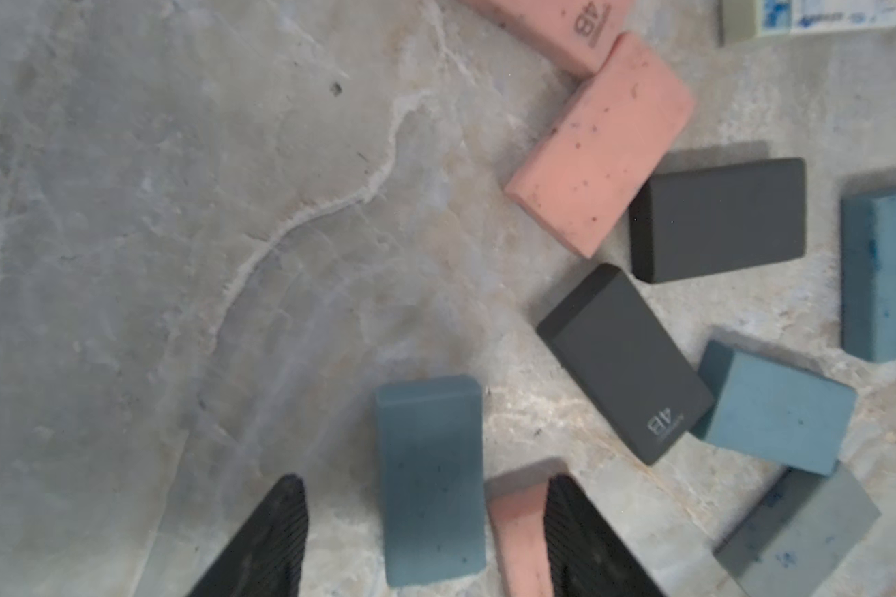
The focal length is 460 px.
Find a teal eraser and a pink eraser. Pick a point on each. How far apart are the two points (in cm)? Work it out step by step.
Teal eraser: pixel (432, 525), depth ≈ 10.8 cm
Pink eraser: pixel (517, 545), depth ≈ 11.3 cm
Offset across the image ≈ 2.2 cm
Depth offset = 11.3 - 10.8 = 0.5 cm
Distance = √(offset across the image² + depth offset²) = √(2.2² + 0.5²) = 2.3 cm
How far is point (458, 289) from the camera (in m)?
0.11
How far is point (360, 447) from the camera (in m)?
0.11
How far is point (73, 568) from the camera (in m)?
0.10
